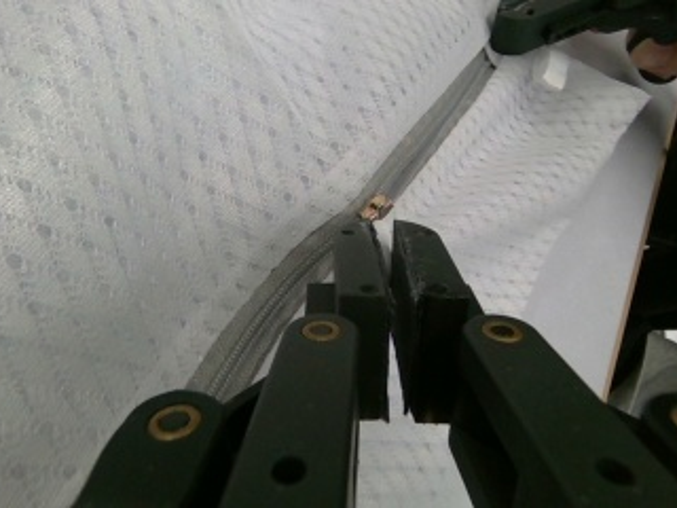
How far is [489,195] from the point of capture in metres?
0.174

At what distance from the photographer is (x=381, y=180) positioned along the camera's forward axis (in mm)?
150

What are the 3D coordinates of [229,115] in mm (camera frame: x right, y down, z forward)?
(-30, -38, 124)

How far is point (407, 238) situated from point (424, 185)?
0.234 feet

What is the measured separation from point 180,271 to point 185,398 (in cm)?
5.6

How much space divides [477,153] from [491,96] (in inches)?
1.17

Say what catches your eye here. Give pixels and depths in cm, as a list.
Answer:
- zipper (438,117): 17.3 cm

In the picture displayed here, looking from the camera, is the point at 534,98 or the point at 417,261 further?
the point at 534,98

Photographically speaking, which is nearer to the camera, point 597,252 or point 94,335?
point 94,335

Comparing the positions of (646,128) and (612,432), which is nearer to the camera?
(612,432)

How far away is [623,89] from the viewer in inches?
8.05

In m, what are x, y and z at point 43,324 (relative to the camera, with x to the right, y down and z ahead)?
(-0.061, 0.015, 0.093)

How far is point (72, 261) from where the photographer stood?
0.320ft

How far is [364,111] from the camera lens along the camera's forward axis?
151mm

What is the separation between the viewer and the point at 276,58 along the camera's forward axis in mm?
136

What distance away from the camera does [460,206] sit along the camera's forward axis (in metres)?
0.168

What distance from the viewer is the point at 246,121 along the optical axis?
0.415 ft

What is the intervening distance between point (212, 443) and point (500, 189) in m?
0.153
